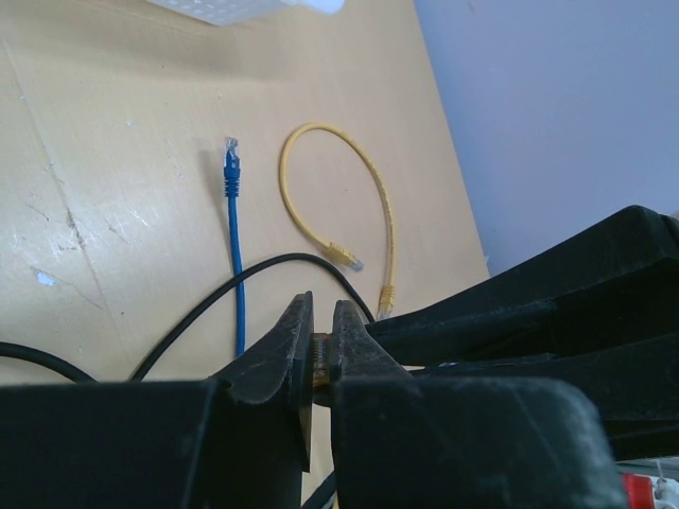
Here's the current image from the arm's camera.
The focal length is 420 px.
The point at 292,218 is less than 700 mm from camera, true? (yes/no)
yes

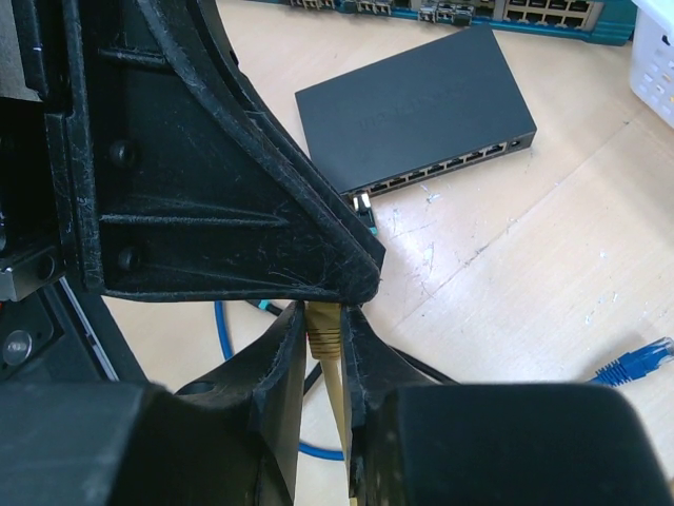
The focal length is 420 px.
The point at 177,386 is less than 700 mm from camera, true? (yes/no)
yes

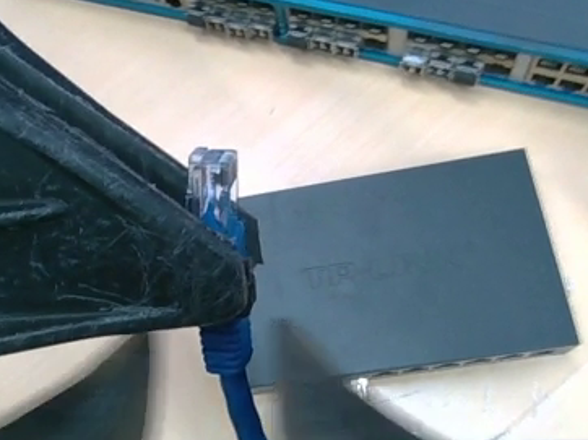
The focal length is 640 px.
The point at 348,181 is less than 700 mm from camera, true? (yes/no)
yes

